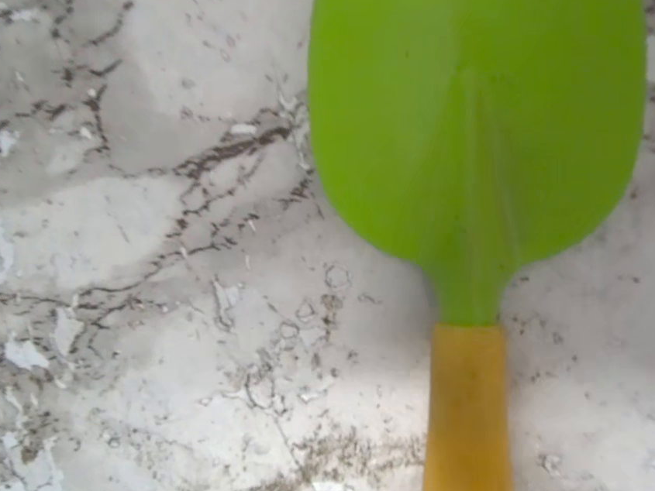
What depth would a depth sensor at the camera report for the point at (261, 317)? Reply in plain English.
The camera is 0.139 m from the point at (261, 317).

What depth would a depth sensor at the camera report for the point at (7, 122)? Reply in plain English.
The camera is 0.148 m from the point at (7, 122).

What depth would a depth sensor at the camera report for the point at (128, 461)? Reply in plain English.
The camera is 0.156 m from the point at (128, 461).

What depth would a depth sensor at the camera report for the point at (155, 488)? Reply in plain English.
The camera is 0.156 m from the point at (155, 488).

